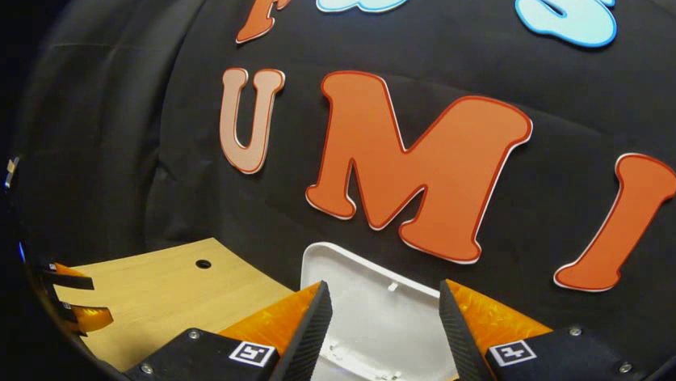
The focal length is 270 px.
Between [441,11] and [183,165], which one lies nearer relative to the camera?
[441,11]

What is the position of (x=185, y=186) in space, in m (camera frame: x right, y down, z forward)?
(-0.488, -0.005, 0.716)

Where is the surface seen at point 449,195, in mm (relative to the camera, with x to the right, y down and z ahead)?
(163, 10, 355)

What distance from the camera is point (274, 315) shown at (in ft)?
0.363

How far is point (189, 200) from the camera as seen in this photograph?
0.730m

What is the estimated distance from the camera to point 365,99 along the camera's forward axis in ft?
1.321

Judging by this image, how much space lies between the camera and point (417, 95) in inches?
13.98

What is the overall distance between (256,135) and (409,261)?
0.465m

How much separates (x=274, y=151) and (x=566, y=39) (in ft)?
2.022

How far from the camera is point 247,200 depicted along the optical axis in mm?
679

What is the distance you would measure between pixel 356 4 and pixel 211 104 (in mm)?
509

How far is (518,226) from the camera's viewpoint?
31.5 cm

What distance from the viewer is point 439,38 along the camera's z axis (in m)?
0.315

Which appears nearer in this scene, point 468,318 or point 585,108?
point 468,318

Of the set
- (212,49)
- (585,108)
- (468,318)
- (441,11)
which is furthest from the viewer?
(212,49)

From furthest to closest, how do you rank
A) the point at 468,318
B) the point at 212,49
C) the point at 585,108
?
the point at 212,49, the point at 585,108, the point at 468,318

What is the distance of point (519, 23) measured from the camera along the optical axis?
234 millimetres

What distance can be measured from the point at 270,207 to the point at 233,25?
641 millimetres

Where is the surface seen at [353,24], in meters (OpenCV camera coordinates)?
(0.014, -0.351, 0.393)

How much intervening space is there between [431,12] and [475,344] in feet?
1.558

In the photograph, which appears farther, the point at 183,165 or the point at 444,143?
the point at 183,165

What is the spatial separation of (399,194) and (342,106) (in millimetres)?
199

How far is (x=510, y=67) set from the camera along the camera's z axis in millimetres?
267
